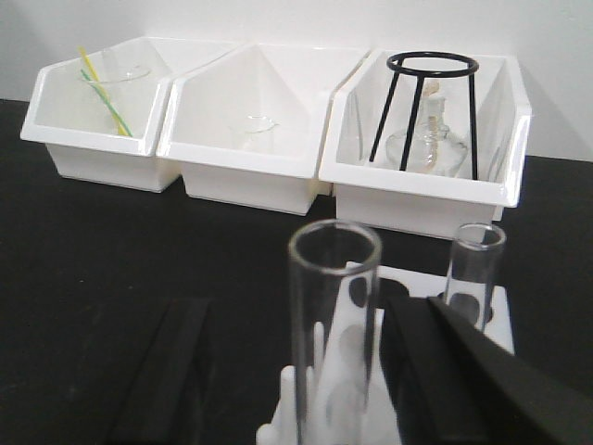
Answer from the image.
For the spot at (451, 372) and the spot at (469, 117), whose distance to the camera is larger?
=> the spot at (469, 117)
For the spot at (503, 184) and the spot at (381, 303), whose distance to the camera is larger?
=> the spot at (503, 184)
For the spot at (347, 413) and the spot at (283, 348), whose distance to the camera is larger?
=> the spot at (283, 348)
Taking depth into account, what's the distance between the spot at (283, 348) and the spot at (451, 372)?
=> 22.3 cm
